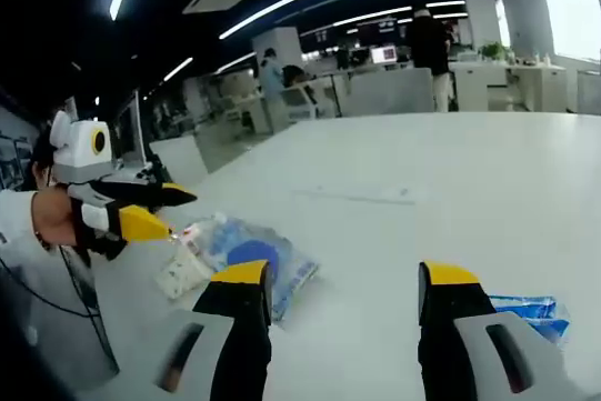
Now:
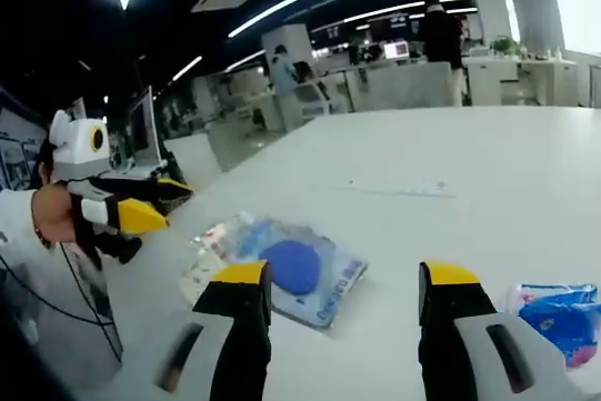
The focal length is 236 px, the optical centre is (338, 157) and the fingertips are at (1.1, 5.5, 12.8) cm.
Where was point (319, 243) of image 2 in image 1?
[280, 244]
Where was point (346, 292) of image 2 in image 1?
[297, 289]
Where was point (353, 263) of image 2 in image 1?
[307, 263]
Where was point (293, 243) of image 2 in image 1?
[258, 243]
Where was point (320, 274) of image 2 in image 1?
[278, 273]
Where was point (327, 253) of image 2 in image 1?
[285, 253]
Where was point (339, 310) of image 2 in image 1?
[289, 305]
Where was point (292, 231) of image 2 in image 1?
[257, 232]
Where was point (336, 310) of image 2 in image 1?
[287, 305]
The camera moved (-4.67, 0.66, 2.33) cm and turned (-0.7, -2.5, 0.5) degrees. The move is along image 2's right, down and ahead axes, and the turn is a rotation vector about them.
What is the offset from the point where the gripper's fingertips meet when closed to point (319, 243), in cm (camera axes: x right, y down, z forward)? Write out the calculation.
Match in image 1: (280, 244)
Lens distortion: too large to triangulate
Depth by eye: about 31.8 cm
Right of the camera: about -2.8 cm
Down from the camera: about 12.2 cm
From the fingertips = (right, down, depth) - fingertips = (-2.8, 12.2, 31.8) - (1.1, 5.5, 12.8) = (-3.9, 6.7, 19.0) cm
Between the fingers? no
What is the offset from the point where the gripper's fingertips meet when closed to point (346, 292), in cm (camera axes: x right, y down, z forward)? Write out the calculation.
Match in image 1: (297, 289)
Lens distortion: too large to triangulate
Depth by eye: about 23.9 cm
Right of the camera: about 0.8 cm
Down from the camera: about 15.5 cm
From the fingertips = (right, down, depth) - fingertips = (0.8, 15.5, 23.9) - (1.1, 5.5, 12.8) = (-0.3, 10.0, 11.1) cm
Between the fingers? no
